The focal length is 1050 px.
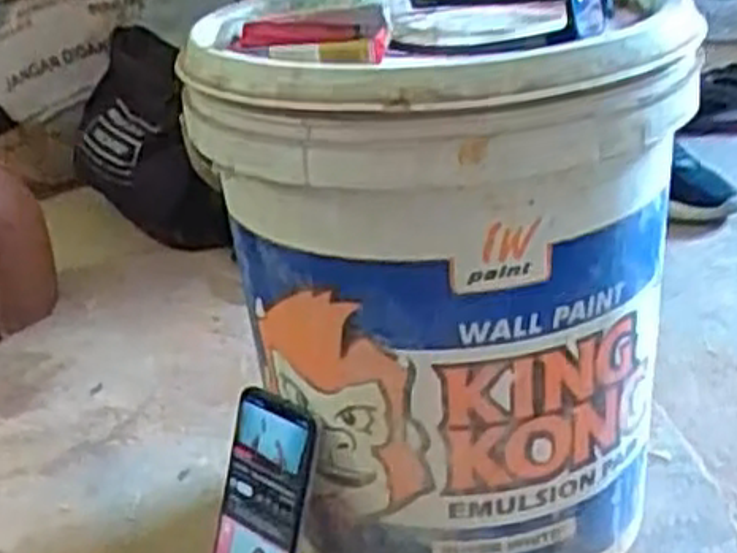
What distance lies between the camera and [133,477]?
2.803 ft

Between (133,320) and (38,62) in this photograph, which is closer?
(133,320)

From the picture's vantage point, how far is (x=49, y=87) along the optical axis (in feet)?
4.935

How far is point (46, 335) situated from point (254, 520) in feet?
1.591

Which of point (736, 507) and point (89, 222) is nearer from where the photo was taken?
point (736, 507)

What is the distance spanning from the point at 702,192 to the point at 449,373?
700 mm

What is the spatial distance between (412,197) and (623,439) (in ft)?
0.783

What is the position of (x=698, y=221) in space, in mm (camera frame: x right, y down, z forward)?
(363, -61, 1157)

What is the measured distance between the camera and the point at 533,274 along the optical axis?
580 millimetres

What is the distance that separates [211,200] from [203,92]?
0.582m

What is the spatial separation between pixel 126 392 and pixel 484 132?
56.4 cm

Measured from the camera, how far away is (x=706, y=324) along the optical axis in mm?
997

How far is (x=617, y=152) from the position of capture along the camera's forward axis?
557 millimetres

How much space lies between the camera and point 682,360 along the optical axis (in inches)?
36.59

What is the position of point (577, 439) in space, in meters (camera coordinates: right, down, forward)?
(0.128, 0.100, 0.640)

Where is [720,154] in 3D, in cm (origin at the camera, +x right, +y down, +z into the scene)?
(47.2, -16.4, 141.2)

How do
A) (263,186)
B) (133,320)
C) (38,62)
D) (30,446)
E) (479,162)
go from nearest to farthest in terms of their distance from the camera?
(479,162), (263,186), (30,446), (133,320), (38,62)

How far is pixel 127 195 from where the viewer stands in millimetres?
1275

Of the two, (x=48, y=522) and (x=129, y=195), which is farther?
(x=129, y=195)

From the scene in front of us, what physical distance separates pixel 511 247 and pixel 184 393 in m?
0.482

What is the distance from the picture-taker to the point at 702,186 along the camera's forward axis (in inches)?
47.48

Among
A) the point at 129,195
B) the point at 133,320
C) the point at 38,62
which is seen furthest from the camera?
the point at 38,62

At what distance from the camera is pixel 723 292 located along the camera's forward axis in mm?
1052
